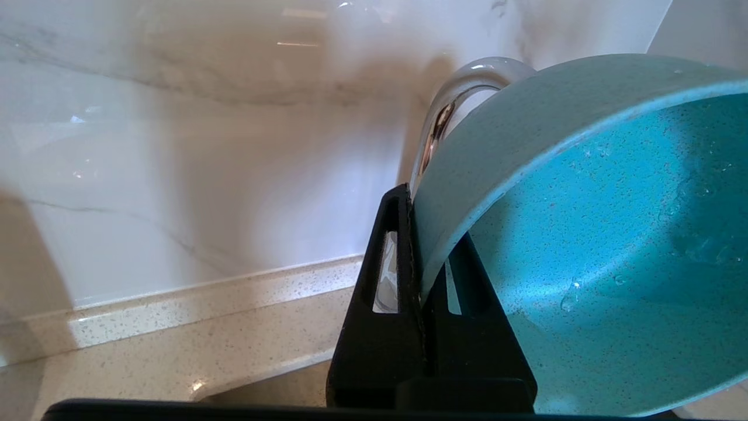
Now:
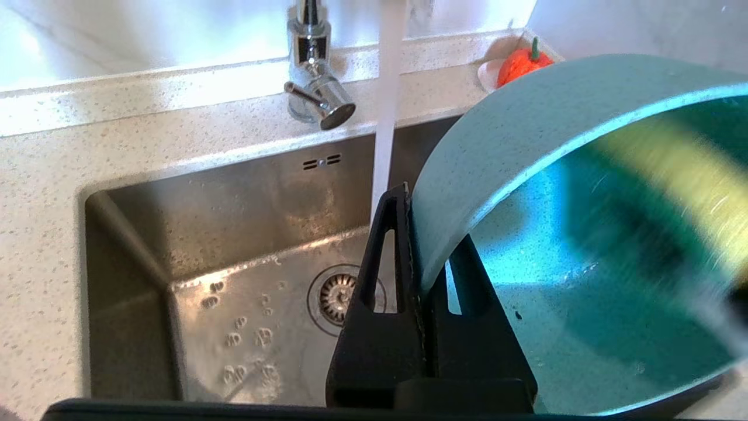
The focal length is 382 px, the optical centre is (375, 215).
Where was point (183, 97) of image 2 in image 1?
[283, 294]
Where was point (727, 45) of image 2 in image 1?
out of view
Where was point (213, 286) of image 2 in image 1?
out of view
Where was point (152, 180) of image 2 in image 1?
[256, 381]
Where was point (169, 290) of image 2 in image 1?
out of view
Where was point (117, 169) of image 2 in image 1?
[226, 373]
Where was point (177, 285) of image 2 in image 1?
out of view
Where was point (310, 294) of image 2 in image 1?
out of view
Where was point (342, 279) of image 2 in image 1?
out of view
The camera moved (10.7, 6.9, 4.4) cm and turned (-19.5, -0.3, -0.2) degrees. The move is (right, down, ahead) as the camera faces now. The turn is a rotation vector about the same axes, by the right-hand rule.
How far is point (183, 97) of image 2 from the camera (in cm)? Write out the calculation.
Match in image 1: (283, 294)
Lens distortion: small
With the camera's turn undone = (283, 294) rotated by (19.5, 0.3, 0.2) degrees = (286, 162)
Shift in x = 286 - 183 = 103 px
Pixels from centre = 286 - 375 = -89 px
Depth = (focal length * move right - pixels from centre * move ahead) / shift = (382 * 10.7 - (-89) * 4.4) / 103 = (4087.4 - (-391.6)) / 103 = 4479 / 103 = 43.5 cm
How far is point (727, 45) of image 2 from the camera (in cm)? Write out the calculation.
Match in image 1: out of view, so can't triangulate
Depth ≈ 42.3 cm
